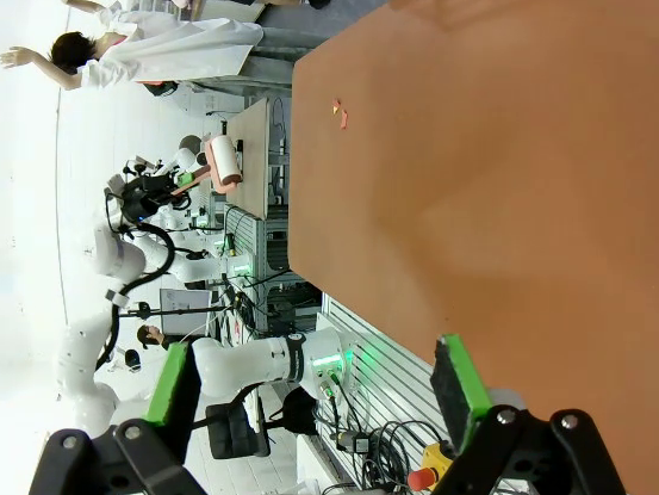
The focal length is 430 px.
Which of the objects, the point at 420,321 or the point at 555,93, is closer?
the point at 555,93

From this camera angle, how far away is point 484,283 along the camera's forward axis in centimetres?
52.2

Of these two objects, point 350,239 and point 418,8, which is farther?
point 350,239

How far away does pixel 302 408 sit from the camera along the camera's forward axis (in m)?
1.873

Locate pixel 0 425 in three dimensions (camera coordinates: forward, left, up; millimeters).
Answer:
(2450, 2552, -1393)

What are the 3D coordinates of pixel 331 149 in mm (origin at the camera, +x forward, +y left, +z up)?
(951, -6, 219)

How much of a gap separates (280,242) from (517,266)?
1996 mm

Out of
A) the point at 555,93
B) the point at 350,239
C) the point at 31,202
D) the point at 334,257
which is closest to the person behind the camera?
the point at 555,93

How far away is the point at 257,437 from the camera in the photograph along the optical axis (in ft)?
6.477

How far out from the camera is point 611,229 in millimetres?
349

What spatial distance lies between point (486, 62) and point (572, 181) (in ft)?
0.651

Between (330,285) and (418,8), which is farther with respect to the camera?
(330,285)

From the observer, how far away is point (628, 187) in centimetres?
32.9

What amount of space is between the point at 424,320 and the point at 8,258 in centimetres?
382.0

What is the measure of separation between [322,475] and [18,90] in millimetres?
3804

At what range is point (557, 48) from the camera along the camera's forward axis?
1.262ft

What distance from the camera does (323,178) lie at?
3.268ft

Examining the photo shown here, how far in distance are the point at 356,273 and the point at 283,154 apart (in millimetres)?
1681

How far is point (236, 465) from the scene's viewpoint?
243.5 cm

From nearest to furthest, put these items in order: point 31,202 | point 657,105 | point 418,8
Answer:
point 657,105, point 418,8, point 31,202

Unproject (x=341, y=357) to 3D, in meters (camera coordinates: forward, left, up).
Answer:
(1.092, -0.031, -0.283)

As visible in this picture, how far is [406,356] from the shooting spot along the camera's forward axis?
2.792 feet

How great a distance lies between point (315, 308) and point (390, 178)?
2025mm
